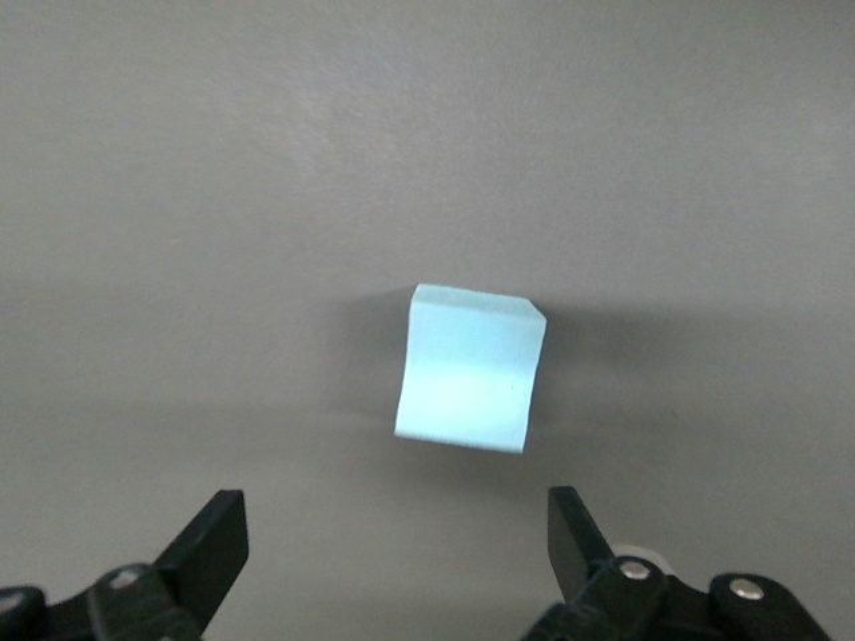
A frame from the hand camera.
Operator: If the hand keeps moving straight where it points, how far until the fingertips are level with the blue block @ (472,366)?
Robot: Estimated 0.057 m.
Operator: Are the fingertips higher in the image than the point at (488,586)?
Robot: Yes.
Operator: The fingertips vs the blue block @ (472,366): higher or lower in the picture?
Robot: The fingertips are lower in the picture.
